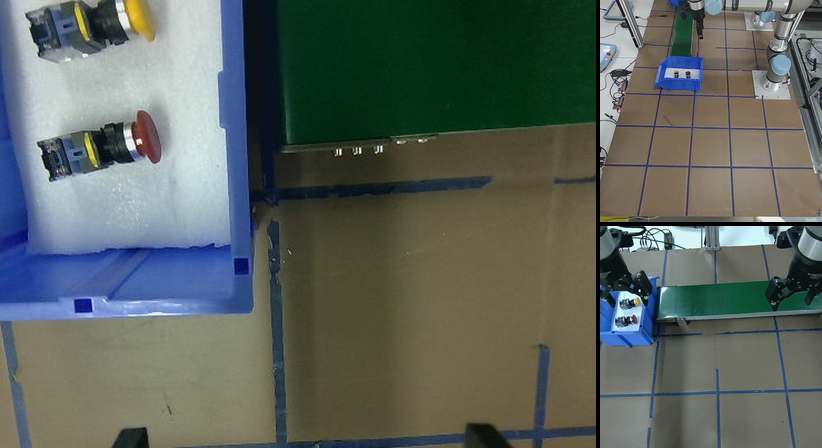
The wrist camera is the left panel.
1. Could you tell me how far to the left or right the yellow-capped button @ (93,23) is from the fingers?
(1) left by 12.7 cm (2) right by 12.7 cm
1
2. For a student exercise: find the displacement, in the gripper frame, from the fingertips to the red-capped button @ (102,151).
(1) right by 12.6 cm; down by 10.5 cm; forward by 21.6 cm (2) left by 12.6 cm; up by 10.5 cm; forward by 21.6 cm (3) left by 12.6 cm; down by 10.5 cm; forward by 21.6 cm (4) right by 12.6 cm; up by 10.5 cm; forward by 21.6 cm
2
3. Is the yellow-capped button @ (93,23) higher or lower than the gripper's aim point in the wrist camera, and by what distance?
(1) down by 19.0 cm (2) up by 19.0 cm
2
